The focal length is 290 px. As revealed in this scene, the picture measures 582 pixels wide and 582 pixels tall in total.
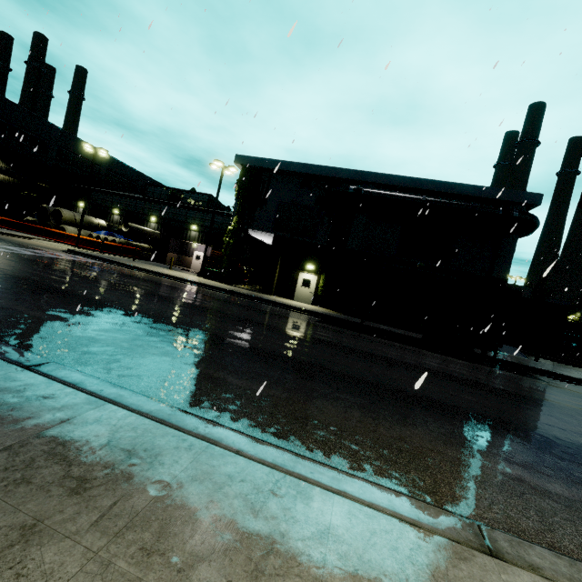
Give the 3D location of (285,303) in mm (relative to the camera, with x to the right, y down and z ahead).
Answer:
(-342, 840, 19906)

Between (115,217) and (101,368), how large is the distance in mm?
41757

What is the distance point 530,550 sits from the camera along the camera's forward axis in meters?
2.39

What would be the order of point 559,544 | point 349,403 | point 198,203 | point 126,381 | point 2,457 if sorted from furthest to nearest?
point 198,203 → point 349,403 → point 126,381 → point 559,544 → point 2,457

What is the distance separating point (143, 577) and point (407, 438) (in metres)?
4.02

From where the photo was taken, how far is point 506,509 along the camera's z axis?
3334 millimetres

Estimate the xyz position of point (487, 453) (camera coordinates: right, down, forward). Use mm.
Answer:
(3158, 2604, 4668)

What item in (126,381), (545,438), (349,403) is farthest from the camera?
(545,438)

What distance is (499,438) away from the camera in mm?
5383

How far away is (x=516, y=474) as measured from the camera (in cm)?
421

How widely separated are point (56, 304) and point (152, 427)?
673cm

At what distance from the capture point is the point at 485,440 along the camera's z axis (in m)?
5.15

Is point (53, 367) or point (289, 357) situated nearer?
point (53, 367)

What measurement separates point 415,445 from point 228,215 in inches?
1342

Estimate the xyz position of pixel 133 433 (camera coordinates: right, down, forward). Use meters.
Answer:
(-1.49, 1.35, 2.76)

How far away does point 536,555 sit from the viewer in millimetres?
2359

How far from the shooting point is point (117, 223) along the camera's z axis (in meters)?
39.0

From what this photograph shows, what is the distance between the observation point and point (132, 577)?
5.15ft

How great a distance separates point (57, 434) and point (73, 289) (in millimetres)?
9145

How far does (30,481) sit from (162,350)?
4.03 meters

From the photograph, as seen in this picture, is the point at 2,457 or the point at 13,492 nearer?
the point at 13,492

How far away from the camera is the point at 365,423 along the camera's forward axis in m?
4.73

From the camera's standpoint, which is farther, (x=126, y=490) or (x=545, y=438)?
(x=545, y=438)
